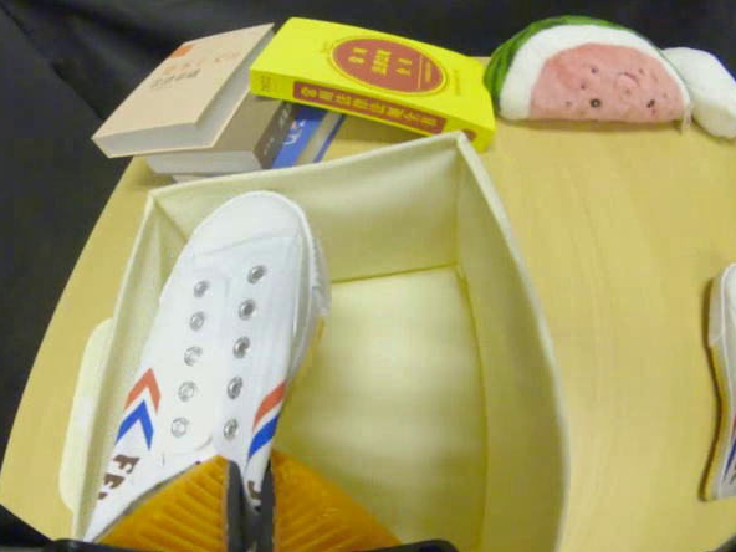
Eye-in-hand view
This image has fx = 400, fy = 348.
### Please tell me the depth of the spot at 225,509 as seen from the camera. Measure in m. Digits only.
0.090

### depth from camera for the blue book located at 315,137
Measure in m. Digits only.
0.413

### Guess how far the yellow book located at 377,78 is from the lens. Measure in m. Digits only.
0.370

